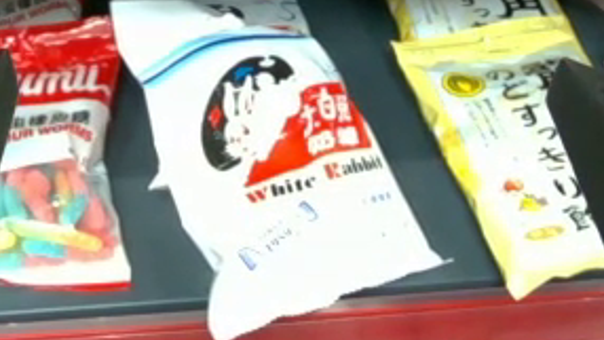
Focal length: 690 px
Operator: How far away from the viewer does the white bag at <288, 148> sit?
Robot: About 37.3cm
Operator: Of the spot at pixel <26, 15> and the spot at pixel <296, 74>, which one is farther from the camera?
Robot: The spot at pixel <26, 15>
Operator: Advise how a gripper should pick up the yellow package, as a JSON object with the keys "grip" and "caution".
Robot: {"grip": "pinch the top edge of the package gently", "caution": "avoid squeezing hard, as the package could tear or its contents could be crushed"}
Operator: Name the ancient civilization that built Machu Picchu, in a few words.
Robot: The Inca civilization
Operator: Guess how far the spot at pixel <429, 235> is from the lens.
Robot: About 40.1cm
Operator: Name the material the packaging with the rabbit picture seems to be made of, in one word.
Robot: Plastic
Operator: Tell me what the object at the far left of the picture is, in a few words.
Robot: A bag of gummy worms
